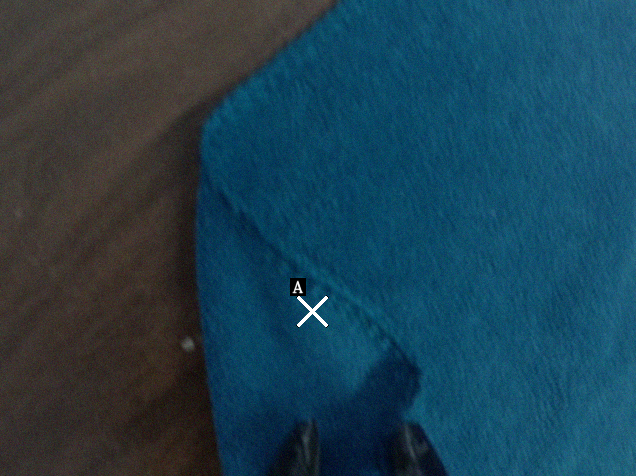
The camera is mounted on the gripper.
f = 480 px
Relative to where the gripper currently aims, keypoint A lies 1.0cm left and 2.2cm up.
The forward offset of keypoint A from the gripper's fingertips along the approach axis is 1.9cm.
